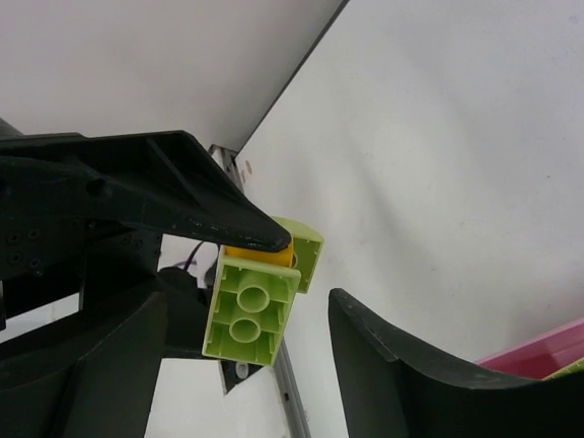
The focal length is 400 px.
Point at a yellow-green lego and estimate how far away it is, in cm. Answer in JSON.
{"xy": [253, 294], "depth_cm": 16.8}
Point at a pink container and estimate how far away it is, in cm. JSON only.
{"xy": [544, 347], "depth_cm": 24.0}
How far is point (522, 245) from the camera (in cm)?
29.2
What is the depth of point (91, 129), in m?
0.66
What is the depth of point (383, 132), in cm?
41.6
